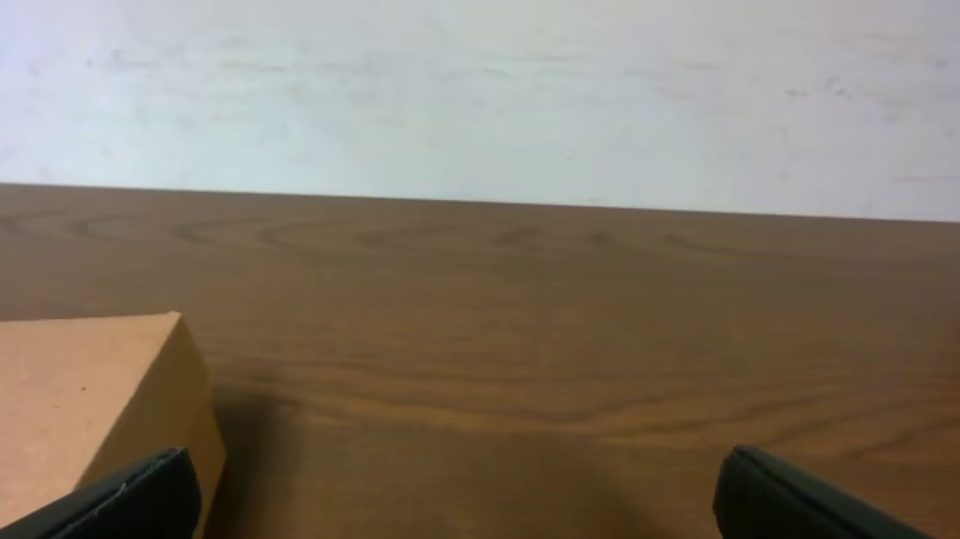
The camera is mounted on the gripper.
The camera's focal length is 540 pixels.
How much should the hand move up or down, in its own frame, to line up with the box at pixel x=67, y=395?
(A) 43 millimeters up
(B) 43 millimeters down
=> B
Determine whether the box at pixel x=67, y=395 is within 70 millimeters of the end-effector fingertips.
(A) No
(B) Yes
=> A
